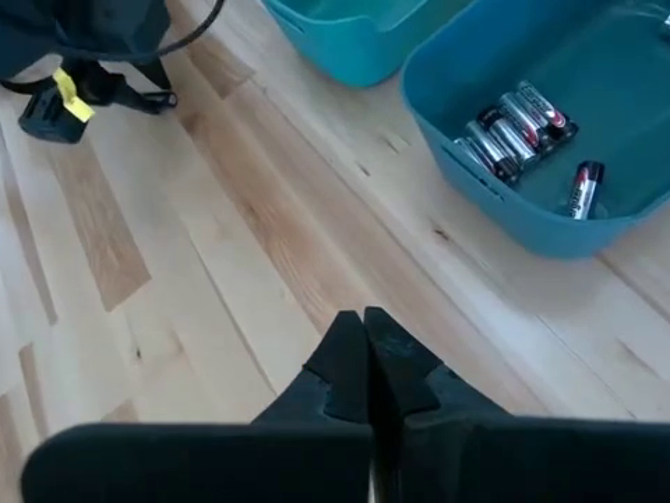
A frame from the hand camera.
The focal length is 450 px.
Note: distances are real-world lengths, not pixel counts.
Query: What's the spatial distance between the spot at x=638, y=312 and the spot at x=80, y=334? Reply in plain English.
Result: Just about 38.0cm.
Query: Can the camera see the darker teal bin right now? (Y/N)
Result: Y
